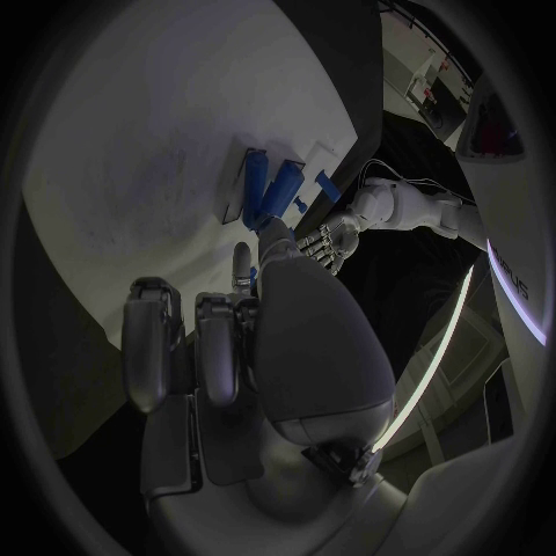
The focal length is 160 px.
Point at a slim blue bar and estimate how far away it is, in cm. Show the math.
Location: (278, 196)
Opposite edges: (271, 183), (293, 196)
Size in pixels = sqrt((293 - 271)^2 + (196 - 183)^2) = 26 px
True size: about 2.0 cm
Depth = focal length * true size / size in pixels = 160 * 2.0 / 26 = 12.3 cm
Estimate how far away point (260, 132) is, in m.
0.090
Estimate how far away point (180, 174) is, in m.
0.070
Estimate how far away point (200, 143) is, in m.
0.066
